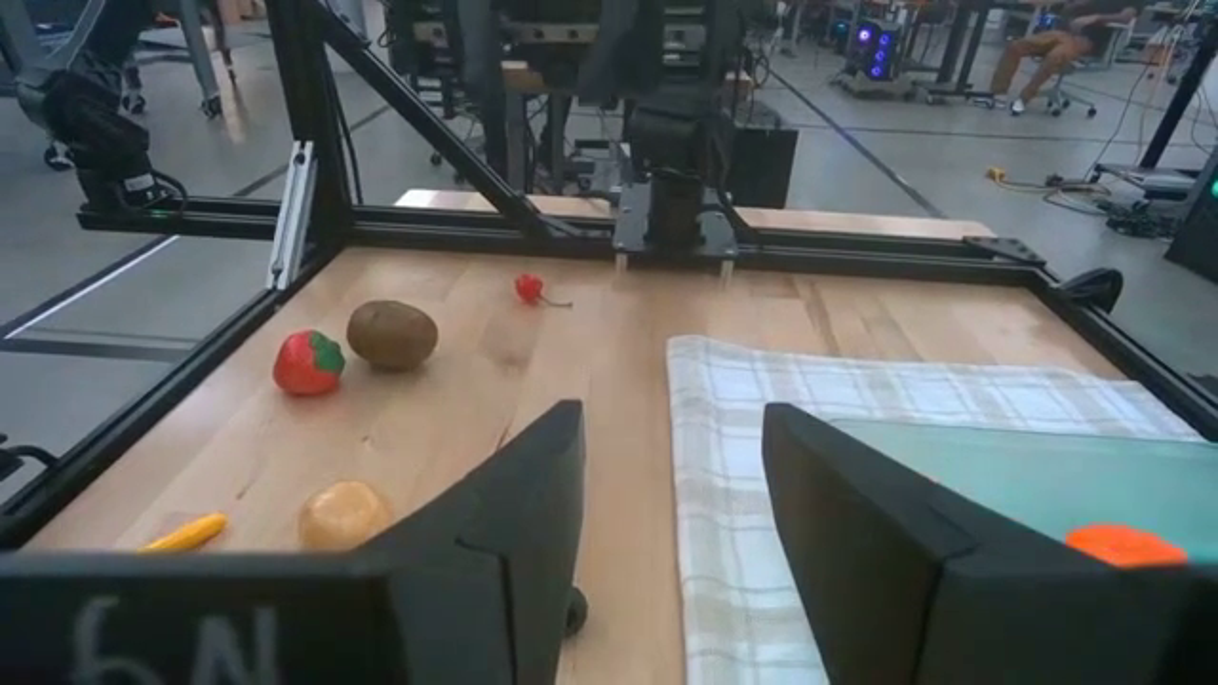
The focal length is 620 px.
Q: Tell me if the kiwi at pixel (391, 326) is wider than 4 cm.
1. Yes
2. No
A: 1
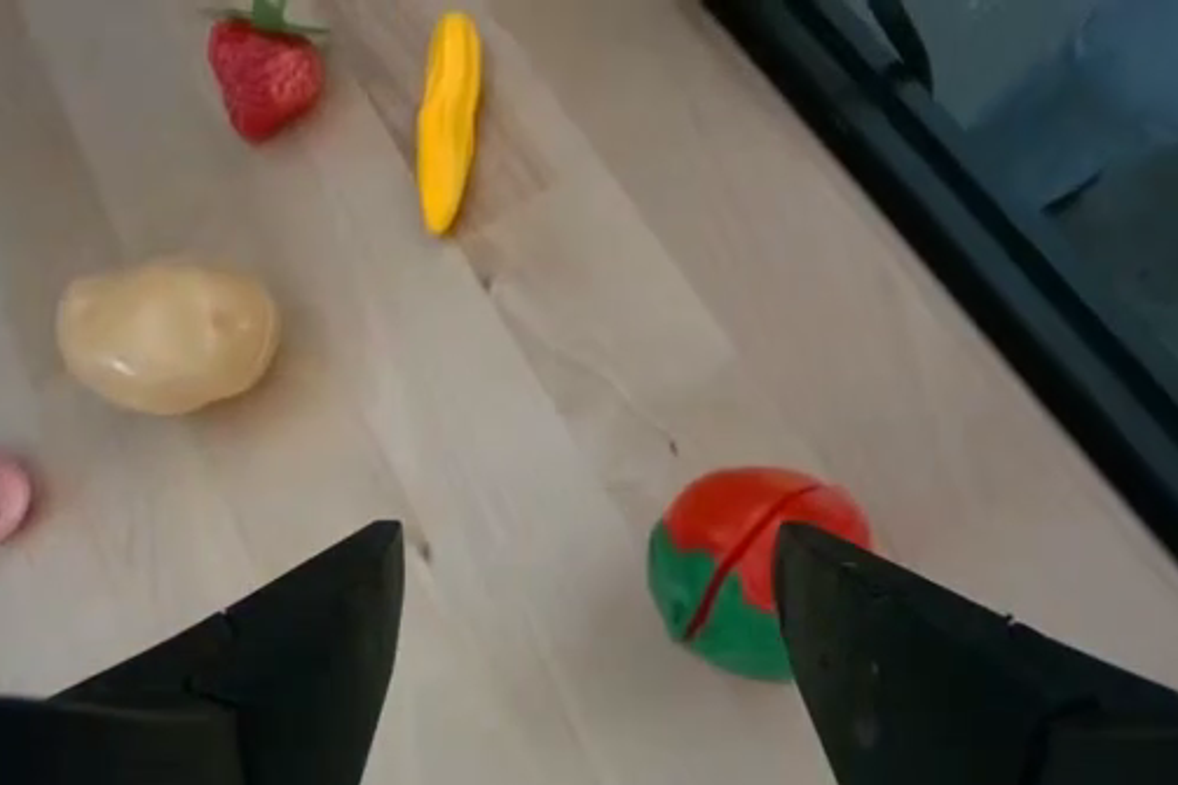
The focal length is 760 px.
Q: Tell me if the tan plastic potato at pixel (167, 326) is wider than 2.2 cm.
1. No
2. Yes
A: 2
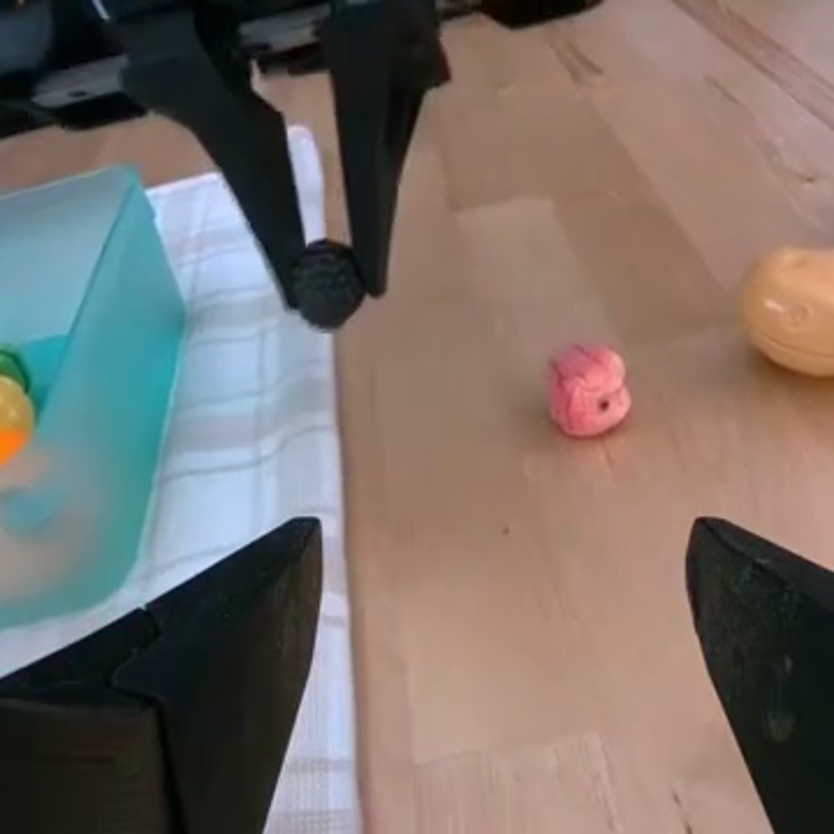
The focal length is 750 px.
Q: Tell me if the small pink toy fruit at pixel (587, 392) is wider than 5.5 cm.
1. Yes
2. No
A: 2
